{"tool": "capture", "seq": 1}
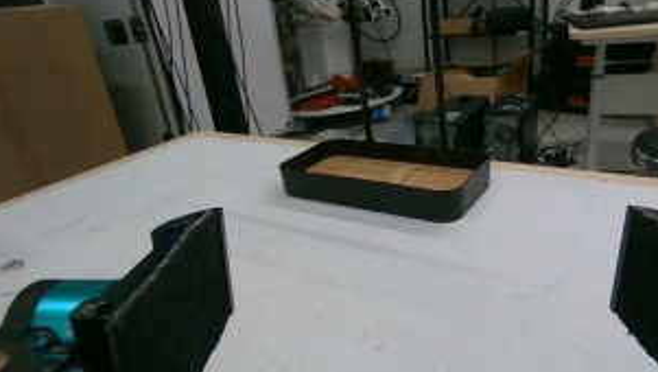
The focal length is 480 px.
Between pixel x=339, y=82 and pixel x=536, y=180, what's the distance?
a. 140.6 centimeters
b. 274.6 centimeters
b.
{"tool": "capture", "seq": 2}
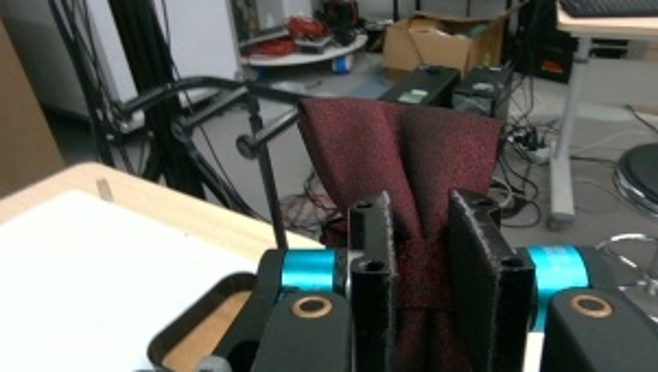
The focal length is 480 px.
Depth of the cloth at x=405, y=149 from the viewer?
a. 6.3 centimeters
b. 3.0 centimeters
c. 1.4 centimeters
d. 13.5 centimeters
d.
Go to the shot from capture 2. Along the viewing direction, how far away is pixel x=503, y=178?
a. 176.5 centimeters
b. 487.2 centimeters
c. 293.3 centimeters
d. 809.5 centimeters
a.
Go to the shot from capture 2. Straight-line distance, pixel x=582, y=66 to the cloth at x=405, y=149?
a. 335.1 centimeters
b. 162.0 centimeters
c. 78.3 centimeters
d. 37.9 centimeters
b.
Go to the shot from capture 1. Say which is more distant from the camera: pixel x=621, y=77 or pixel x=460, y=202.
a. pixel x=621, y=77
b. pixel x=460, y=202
a.
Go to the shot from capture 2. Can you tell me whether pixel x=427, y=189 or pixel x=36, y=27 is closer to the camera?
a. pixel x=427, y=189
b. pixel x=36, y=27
a.
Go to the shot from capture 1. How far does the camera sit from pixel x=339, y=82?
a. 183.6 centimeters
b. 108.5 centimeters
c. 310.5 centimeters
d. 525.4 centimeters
c.
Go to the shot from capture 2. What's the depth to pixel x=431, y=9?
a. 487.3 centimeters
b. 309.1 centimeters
b.
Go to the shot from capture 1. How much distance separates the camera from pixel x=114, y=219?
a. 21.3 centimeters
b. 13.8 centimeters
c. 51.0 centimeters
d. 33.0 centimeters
c.
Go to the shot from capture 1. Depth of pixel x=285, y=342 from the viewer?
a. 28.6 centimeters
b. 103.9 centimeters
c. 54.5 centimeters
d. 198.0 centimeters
a.
